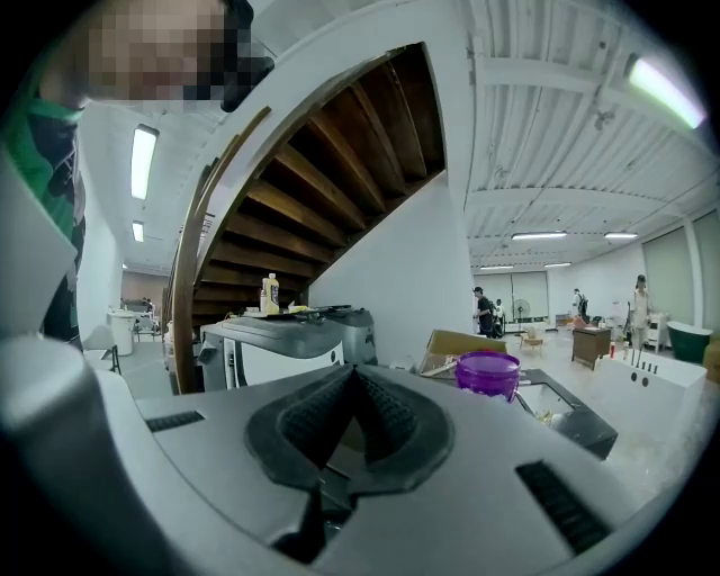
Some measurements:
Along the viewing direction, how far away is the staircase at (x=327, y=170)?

1.10 m

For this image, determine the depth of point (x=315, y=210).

1.39 m

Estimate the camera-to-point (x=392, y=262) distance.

1.70 m

